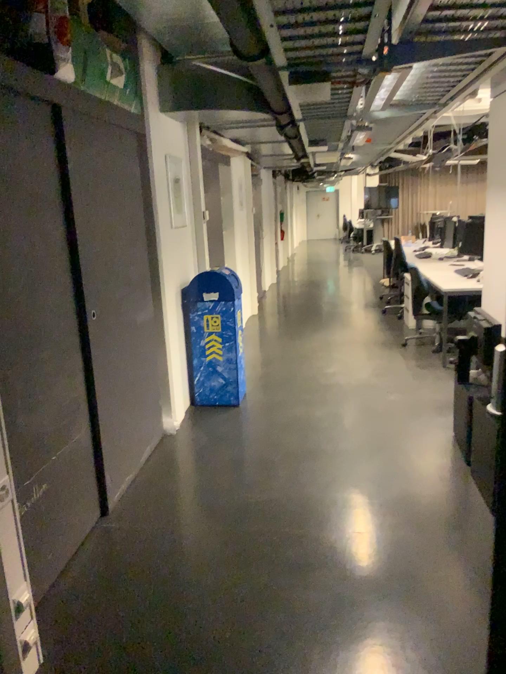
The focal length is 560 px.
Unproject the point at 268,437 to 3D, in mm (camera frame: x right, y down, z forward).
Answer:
(115, 730, 3801)

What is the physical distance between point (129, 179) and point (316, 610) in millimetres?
2518

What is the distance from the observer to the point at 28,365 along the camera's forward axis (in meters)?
2.21

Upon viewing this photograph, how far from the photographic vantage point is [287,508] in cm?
291

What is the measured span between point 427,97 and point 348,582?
2.80 metres

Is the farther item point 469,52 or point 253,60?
point 253,60

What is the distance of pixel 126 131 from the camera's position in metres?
3.30

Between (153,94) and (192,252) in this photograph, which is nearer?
(153,94)

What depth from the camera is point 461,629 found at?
207cm

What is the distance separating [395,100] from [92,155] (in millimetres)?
1876

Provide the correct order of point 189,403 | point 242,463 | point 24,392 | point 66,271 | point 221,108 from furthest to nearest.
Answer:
point 189,403 → point 221,108 → point 242,463 → point 66,271 → point 24,392

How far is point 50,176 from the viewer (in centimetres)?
242

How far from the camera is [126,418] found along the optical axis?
10.7 feet

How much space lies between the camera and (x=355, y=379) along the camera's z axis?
16.0 feet

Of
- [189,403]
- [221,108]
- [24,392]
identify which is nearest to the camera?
[24,392]

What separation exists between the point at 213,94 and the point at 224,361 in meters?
1.94

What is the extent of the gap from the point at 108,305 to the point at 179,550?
4.21 ft

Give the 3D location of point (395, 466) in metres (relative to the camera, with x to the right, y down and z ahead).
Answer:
(0.84, 0.80, 3.29)

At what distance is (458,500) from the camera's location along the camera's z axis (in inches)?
114

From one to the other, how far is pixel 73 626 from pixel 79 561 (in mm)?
407

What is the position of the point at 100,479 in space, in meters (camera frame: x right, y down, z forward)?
(-0.78, 0.77, 2.86)

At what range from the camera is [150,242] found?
3758 mm

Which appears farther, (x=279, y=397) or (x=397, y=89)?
(x=279, y=397)
